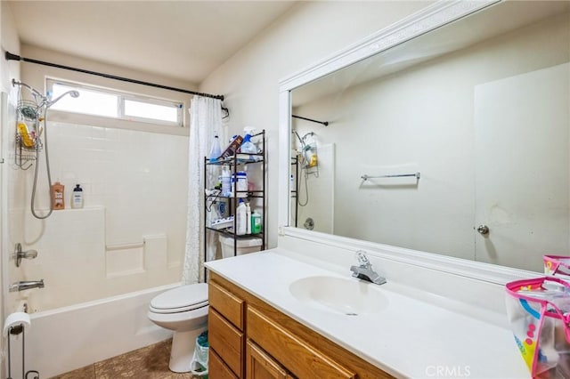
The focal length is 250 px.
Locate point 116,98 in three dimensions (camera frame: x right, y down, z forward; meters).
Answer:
(-1.73, -0.94, 2.57)

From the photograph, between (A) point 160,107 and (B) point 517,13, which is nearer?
(B) point 517,13

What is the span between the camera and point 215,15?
1740 mm

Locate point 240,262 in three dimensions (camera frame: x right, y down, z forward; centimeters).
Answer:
(-25, 42, 143)

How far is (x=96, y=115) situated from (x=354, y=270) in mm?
2719

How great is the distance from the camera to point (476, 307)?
86 cm

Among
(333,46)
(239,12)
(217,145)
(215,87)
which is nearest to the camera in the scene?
(333,46)

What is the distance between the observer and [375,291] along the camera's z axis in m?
1.06

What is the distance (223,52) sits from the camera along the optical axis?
2211 mm

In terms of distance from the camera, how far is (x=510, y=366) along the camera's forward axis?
599 mm

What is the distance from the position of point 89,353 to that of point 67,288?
68 centimetres

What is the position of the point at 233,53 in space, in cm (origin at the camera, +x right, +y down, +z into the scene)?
(-46, -121, 223)

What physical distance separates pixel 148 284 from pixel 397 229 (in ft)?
8.30

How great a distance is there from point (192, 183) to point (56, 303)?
5.15 ft

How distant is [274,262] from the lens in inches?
57.2

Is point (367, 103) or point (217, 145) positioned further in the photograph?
point (217, 145)

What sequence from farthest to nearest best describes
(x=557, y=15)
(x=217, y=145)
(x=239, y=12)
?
(x=217, y=145) → (x=239, y=12) → (x=557, y=15)

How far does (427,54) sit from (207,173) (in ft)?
5.98

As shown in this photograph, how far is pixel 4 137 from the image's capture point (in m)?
1.45

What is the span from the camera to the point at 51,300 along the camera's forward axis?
7.06ft

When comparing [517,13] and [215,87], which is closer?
[517,13]

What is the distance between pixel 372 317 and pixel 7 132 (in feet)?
7.43

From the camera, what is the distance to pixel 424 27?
3.38ft
